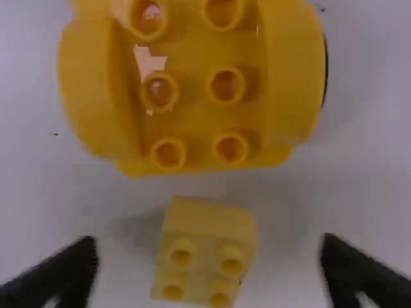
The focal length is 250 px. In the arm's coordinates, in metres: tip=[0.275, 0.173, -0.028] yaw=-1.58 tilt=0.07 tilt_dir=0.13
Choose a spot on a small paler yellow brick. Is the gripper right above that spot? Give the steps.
Small paler yellow brick: pixel (204, 250)
Spot straight below the gripper: (208, 249)
Error right in the picture ≈ -0.001 m
Error up in the picture ≈ 0.008 m
Picture right, in the arm's axes = (cos(yaw), sin(yaw)) = (cos(-1.58), sin(-1.58)) = (-0.009, -1.000)
Picture up, in the arm's axes = (-sin(yaw), cos(yaw)) = (1.000, -0.009)
Move = error right × picture right + error up × picture up = -0.001 × (-0.009, -1.000) + 0.008 × (1.000, -0.009) = (0.008, 0.001) m
Target = tip + move = (0.275, 0.173) + (0.008, 0.001) = (0.283, 0.174) m
Length of the move = √(0.008² + 0.001²) = 0.008 m
Lined up (within 0.02 m)? 0.008 < 0.02, so yes
